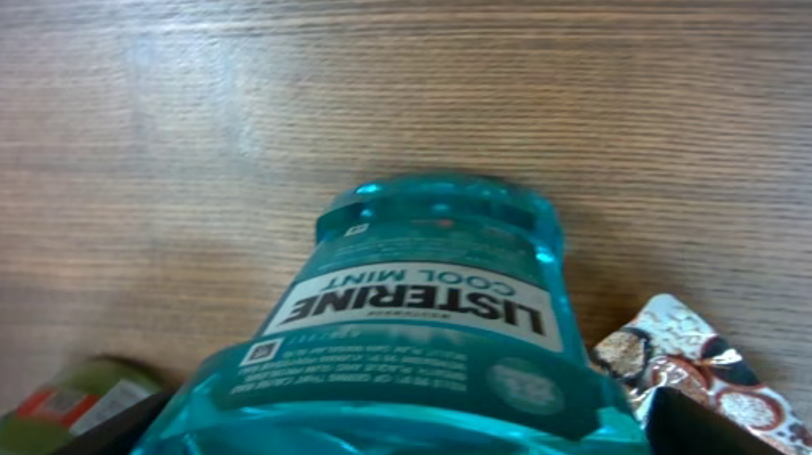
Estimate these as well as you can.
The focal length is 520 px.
Q: A list of the two items meant to run from right to left was accidentally written left to right. Which item heads that mistaken list, the small packet at 667,350 or the white label at 438,294?
A: the white label
Q: Suppose a grasp at the current spot misses the small packet at 667,350. Seen from the camera, which side of the small packet at 667,350 did the empty grasp land on, right or left?
A: left
